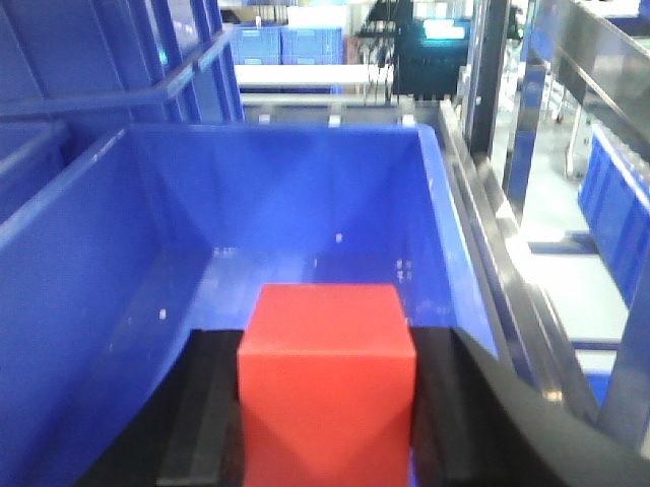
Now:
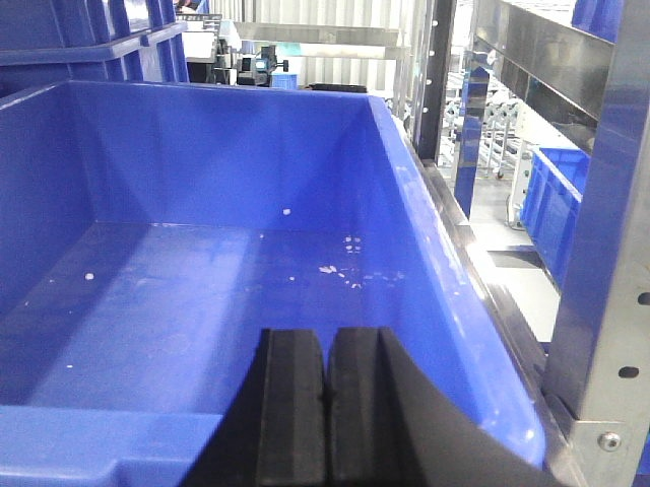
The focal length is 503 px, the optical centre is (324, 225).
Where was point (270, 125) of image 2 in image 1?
[321, 160]
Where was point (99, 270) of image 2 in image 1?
[170, 306]
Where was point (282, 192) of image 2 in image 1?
[334, 219]
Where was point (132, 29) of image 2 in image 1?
[183, 54]
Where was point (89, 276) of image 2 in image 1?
[163, 314]
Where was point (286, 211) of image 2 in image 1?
[339, 236]
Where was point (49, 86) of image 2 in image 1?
[114, 136]
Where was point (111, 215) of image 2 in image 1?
[176, 243]
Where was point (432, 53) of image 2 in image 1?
[486, 39]
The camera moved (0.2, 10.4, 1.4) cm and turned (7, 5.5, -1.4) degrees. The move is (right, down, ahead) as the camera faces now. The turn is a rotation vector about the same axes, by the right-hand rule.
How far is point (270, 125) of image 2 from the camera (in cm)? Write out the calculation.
Match in image 1: (321, 160)
Lens distortion: small
Corrected for the turn = (321, 160) rotated by (-7, -5.5, 1.4) degrees = (274, 221)
Parallax in y = 221 − 125 = 96 px
Pixels from centre = 221 − 225 = -4 px
Depth = (focal length × move down − pixels from centre × move ahead) / parallax = (503 × 10.4 − (-4) × 1.4) / 96 = (5231.2 − (-5.6)) / 96 = 5236.8 / 96 = 54.6 cm
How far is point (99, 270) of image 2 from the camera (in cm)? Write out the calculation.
Match in image 1: (170, 306)
Lens distortion: small
Corrected for the turn = (170, 306) rotated by (-7, -5.5, 1.4) degrees = (107, 370)
Parallax in y = 370 − 270 = 100 px
Pixels from centre = 370 − 225 = 145 px
Depth = (focal length × move down − pixels from centre × move ahead) / parallax = (503 × 10.4 − 145 × 1.4) / 100 = (5231.2 − 203) / 100 = 5028.2 / 100 = 50.3 cm
